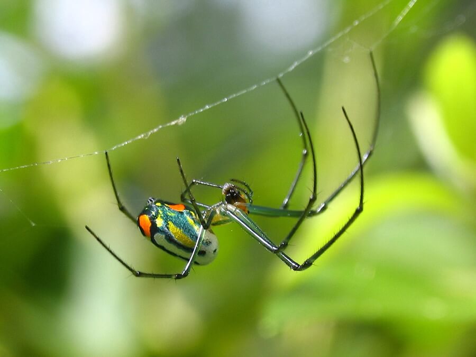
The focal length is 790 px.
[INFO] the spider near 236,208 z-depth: 5.0 cm
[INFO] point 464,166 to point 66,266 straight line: 2.9 cm
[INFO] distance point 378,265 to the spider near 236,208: 1.1 cm
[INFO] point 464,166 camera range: 4.8 cm
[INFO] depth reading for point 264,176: 6.2 cm
